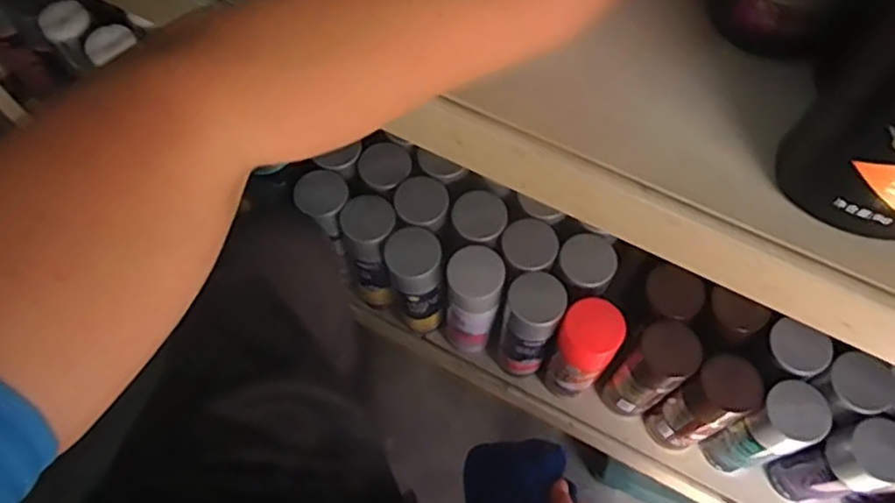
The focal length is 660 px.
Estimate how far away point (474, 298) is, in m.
0.767
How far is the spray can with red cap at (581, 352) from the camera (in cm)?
76.3
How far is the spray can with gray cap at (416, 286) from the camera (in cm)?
80.2
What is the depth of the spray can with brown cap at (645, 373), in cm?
74.5
